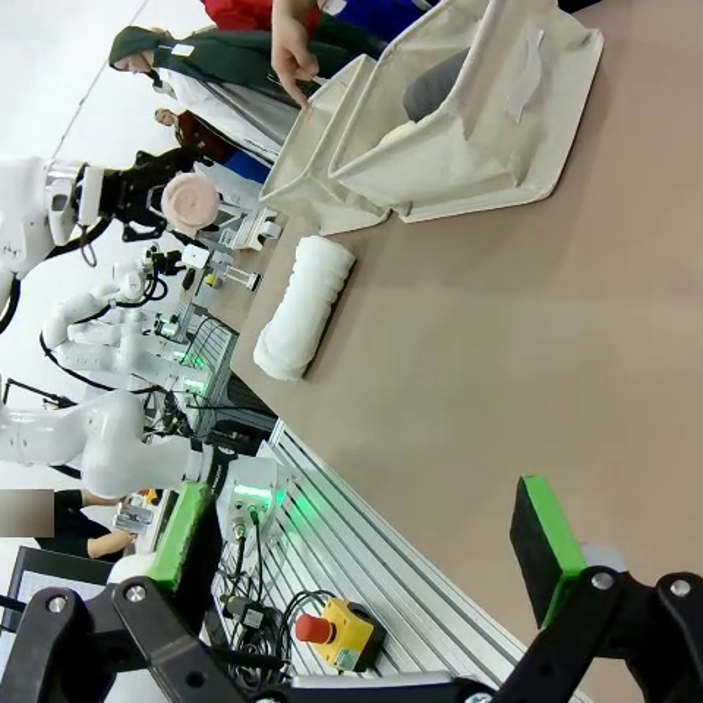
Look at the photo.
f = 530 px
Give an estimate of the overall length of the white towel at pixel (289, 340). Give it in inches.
Around 8.1 in
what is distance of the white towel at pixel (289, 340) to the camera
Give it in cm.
Around 73.1 cm
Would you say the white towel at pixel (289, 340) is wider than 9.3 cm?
No
